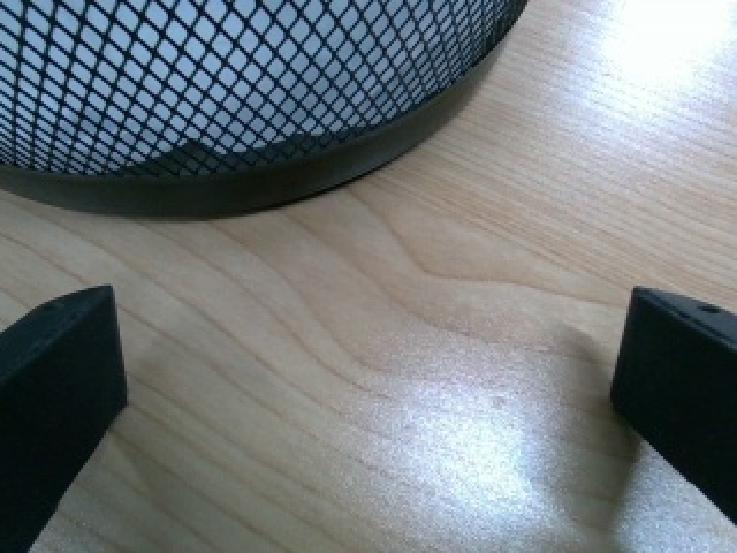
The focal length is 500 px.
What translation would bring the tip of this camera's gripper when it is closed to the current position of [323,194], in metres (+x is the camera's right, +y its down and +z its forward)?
(-0.008, -0.027, 0.000)

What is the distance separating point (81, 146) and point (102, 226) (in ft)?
0.084

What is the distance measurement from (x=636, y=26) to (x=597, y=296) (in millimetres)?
89

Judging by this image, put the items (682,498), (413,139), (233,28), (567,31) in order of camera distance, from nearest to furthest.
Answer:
1. (233,28)
2. (682,498)
3. (413,139)
4. (567,31)

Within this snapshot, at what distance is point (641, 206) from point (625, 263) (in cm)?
1.7

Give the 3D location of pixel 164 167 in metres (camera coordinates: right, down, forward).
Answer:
(-0.038, -0.020, 0.089)

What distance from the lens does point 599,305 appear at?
107 mm

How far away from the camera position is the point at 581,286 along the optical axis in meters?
0.108

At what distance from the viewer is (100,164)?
0.088 meters

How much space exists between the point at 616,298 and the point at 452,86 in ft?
0.183

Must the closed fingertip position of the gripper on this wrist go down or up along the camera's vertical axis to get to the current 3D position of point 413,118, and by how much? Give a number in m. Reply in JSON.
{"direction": "up", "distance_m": 0.042}

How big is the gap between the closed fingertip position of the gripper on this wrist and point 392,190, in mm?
29

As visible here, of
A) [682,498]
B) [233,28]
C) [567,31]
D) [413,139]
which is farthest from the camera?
[567,31]

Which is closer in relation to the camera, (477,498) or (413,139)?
(477,498)

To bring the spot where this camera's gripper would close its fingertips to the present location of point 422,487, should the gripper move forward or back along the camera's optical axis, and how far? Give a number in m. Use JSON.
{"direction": "back", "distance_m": 0.025}

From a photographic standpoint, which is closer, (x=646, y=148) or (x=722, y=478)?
(x=722, y=478)

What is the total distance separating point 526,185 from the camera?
0.119 metres

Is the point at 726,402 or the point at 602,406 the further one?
the point at 602,406

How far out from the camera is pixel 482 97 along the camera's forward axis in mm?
130

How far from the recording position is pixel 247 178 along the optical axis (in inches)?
3.81

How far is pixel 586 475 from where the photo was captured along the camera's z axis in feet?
0.298

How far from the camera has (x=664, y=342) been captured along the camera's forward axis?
77 millimetres

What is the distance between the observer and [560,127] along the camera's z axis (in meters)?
0.128

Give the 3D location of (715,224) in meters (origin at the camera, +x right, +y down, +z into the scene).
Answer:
(0.076, -0.012, 0.118)

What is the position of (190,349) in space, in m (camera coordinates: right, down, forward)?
(-0.035, 0.014, 0.094)

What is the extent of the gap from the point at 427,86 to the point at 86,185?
0.231 ft
